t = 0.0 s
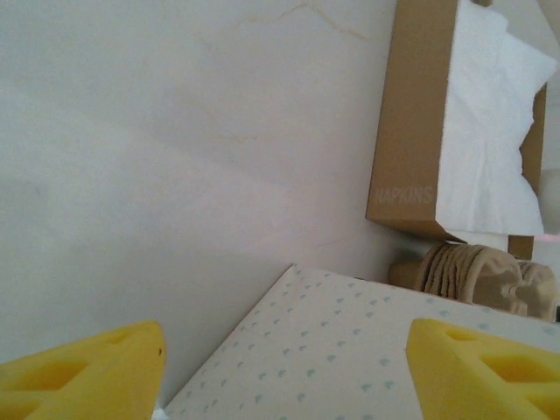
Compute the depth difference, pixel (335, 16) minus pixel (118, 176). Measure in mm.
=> Roughly 89 millimetres.
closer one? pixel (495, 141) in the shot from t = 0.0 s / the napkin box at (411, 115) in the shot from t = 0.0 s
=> The napkin box at (411, 115) in the shot from t = 0.0 s.
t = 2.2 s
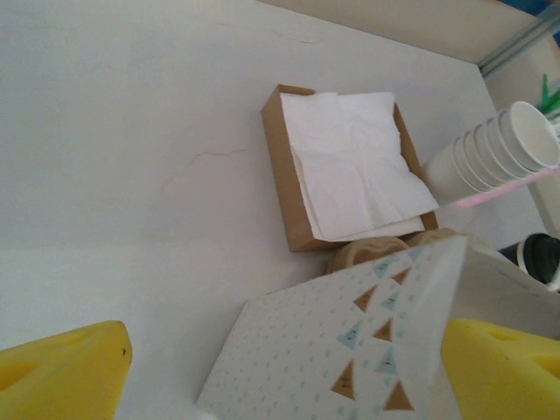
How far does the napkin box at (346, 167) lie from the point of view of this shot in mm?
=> Roughly 451 millimetres.
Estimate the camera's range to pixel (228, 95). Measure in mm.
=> Roughly 463 millimetres.
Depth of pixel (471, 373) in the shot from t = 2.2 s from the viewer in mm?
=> Roughly 81 millimetres.
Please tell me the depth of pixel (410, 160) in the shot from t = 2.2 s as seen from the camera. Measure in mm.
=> Roughly 505 millimetres.
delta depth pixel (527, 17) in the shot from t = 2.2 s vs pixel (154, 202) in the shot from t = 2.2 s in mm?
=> Roughly 369 millimetres.
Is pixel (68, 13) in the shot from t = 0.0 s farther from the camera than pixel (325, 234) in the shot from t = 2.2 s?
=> No.
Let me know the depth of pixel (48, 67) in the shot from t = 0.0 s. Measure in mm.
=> Roughly 145 millimetres.
